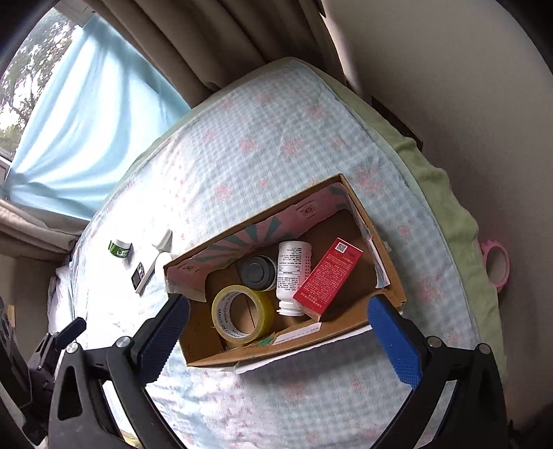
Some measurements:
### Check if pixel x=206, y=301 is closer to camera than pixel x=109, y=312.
yes

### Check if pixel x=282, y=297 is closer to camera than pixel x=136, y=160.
yes

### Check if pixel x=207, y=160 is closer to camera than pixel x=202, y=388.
no

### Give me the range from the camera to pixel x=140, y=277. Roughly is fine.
The picture puts pixel x=140, y=277 at a depth of 0.47 m.

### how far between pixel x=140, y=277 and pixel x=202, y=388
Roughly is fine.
The distance of pixel x=140, y=277 from pixel x=202, y=388 is about 0.32 m.

